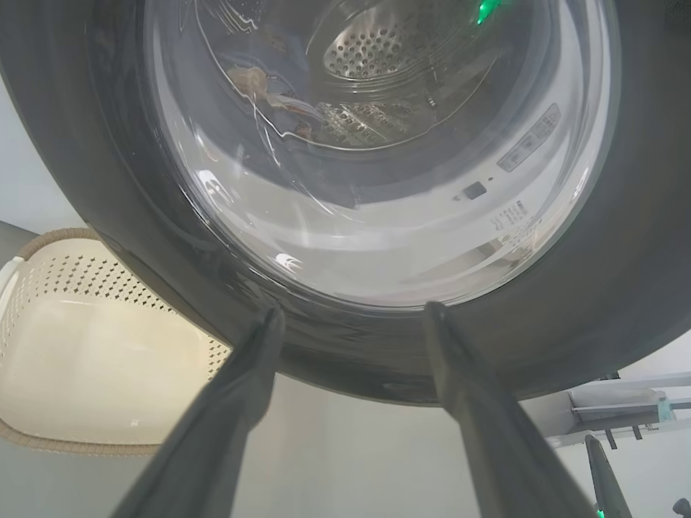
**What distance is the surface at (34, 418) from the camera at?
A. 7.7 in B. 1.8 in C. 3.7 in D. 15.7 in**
D. 15.7 in

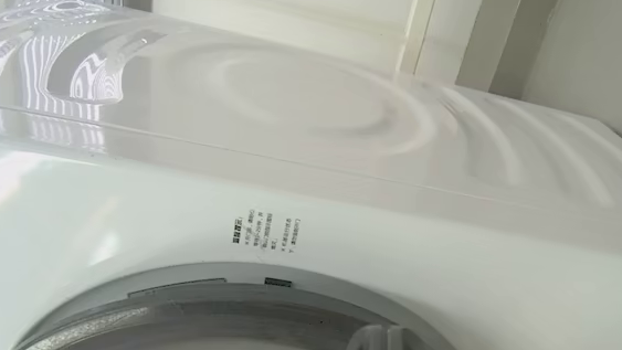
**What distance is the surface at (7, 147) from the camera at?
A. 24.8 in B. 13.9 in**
B. 13.9 in

